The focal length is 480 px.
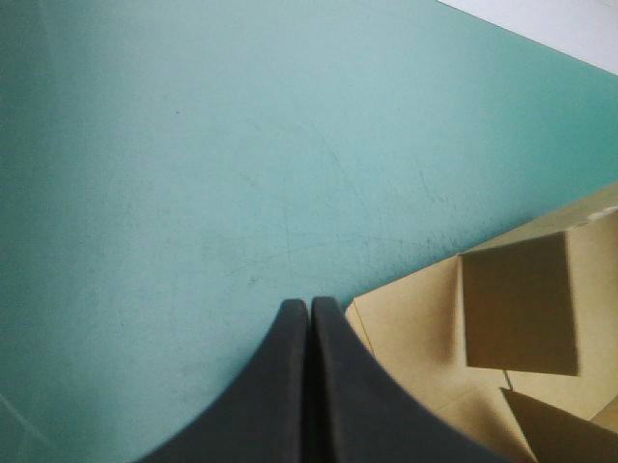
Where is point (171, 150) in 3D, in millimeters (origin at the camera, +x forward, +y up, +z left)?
(364, 43, 102)

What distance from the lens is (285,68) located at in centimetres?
45.1

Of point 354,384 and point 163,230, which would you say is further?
point 163,230

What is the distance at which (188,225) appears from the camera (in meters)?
0.348

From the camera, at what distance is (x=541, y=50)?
2.278 feet

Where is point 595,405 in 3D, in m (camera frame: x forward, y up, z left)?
(0.456, -0.188, -0.274)

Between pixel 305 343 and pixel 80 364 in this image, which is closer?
pixel 305 343

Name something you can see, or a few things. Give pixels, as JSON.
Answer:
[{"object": "box", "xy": [517, 305]}]

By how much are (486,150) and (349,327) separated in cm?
49.7

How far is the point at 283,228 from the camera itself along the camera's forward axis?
0.383 m

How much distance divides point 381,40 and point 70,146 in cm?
35.0

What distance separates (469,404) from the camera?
38.9 centimetres

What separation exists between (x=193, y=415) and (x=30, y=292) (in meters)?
0.124

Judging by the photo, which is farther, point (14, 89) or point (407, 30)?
point (407, 30)

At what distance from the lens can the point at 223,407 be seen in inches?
2.84

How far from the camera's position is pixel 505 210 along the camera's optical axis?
51.9 cm

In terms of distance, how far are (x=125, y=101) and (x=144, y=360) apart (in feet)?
0.620

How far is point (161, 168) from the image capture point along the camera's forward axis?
35.5 centimetres
